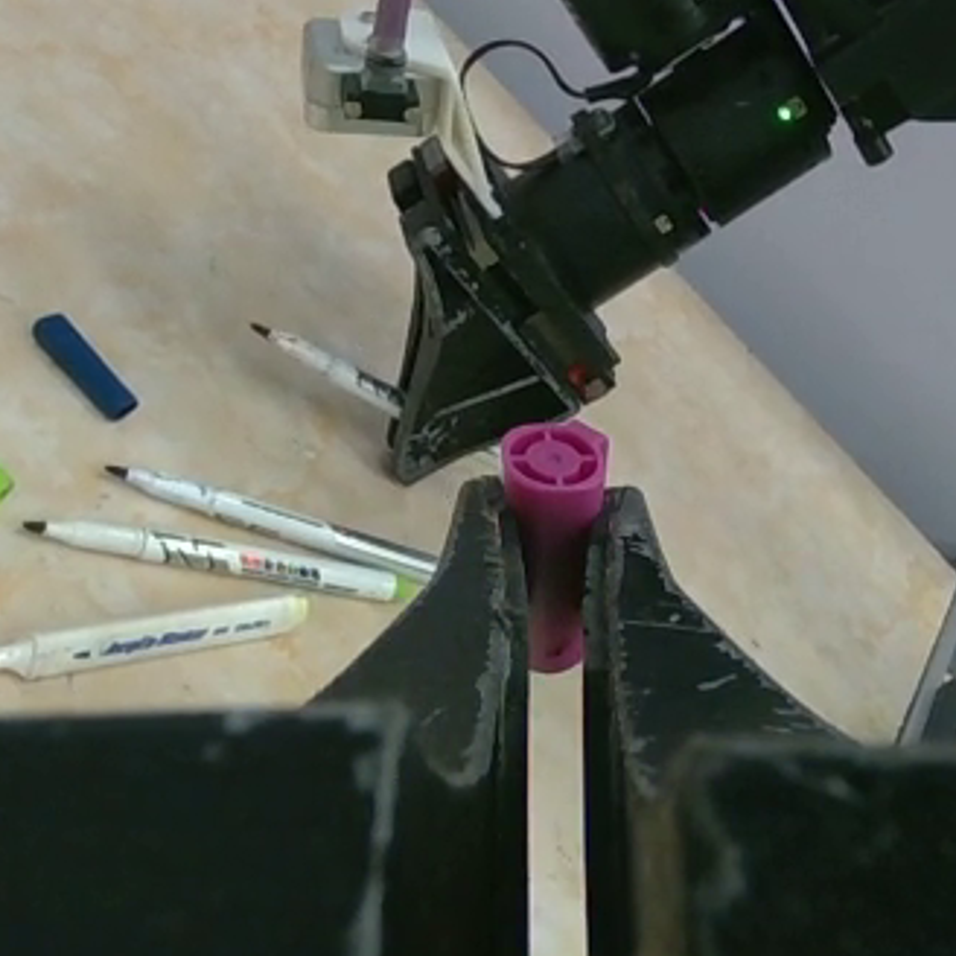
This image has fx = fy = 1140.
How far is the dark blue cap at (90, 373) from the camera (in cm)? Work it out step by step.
Physical size ≈ 4.4 cm
Edges: (40, 317), (126, 413)
Size in the image = √((126 - 40)² + (413 - 317)²) = 129 px
Depth = focal length × physical size / size in the image = 1140 × 4.4 / 129 = 38.9 cm
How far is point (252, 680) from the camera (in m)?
0.348
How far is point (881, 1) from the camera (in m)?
0.357
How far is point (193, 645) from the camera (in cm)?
33.8
